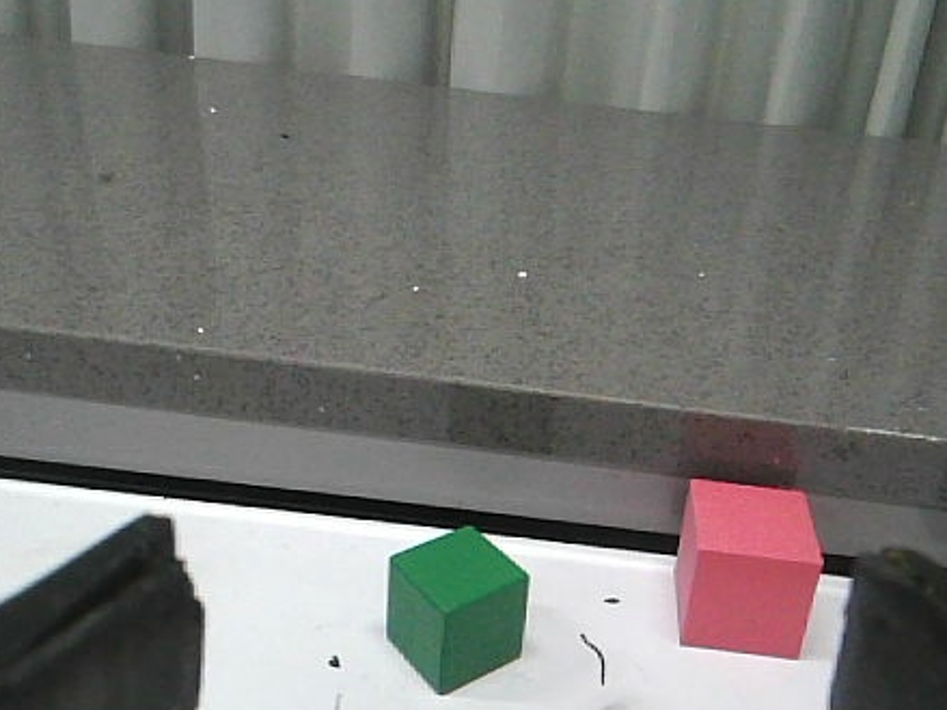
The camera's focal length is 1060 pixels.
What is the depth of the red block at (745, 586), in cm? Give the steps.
Actual size: about 8.2 cm
Endpoints: (738, 651), (758, 488)
Size in the image = sqrt((758 - 738)^2 + (651 - 488)^2) = 164 px
Depth = focal length * actual size / size in the image = 1060 * 8.2 / 164 = 53.0 cm
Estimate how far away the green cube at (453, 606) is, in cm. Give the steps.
Actual size: about 7.2 cm
Endpoints: (392, 638), (523, 572)
Size in the image = sqrt((523 - 392)^2 + (638 - 572)^2) = 147 px
Depth = focal length * actual size / size in the image = 1060 * 7.2 / 147 = 51.9 cm
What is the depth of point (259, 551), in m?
0.56
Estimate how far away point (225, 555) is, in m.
0.56
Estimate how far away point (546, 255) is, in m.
0.72
